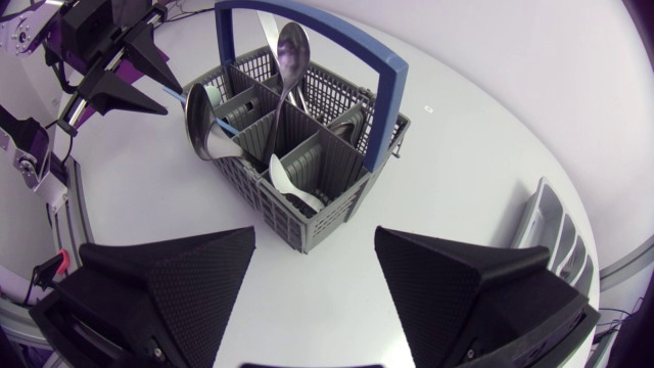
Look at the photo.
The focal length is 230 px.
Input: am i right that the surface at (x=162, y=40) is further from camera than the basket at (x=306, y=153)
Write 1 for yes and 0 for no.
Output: 1
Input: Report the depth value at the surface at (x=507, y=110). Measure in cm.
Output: 47.0
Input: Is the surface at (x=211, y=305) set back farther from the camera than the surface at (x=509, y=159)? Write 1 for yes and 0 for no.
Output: 0
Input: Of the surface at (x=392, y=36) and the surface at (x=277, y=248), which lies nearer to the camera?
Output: surface at (x=277, y=248)
